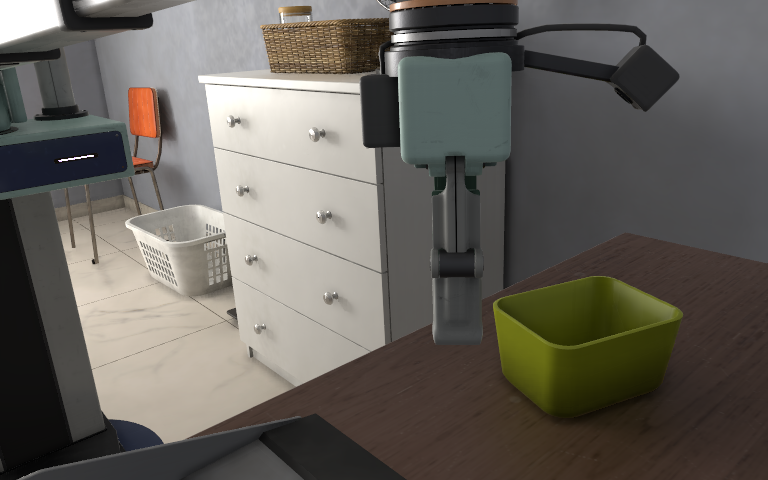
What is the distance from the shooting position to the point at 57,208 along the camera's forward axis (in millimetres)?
3853

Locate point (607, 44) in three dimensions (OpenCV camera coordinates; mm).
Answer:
(482, -422, 1316)

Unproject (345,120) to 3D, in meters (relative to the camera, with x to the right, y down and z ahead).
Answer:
(-0.085, -0.263, 1.341)

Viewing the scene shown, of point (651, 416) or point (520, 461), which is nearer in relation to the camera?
point (520, 461)

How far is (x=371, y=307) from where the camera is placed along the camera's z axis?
1.445 meters

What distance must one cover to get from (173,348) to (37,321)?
104.4cm

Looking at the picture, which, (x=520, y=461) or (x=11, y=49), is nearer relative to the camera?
(x=520, y=461)

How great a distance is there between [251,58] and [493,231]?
135.6 cm

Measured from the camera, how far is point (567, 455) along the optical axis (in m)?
0.372

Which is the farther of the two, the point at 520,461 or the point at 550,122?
the point at 550,122

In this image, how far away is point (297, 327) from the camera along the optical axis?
5.744 feet

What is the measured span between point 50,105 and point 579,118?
1.092 m

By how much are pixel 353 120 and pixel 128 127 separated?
2.859m

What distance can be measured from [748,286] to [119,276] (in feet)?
9.287

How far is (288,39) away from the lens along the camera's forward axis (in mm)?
1598

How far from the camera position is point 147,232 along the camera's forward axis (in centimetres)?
264.7

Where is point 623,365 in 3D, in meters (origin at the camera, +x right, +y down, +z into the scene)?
(0.157, 0.082, 0.401)

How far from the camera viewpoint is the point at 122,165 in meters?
1.000

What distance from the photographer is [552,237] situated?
155.0 centimetres

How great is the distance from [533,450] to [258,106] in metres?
1.388

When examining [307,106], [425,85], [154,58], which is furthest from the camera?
[154,58]

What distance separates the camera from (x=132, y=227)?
2735mm

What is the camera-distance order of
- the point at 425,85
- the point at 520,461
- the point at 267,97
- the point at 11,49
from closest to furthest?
the point at 425,85, the point at 520,461, the point at 11,49, the point at 267,97
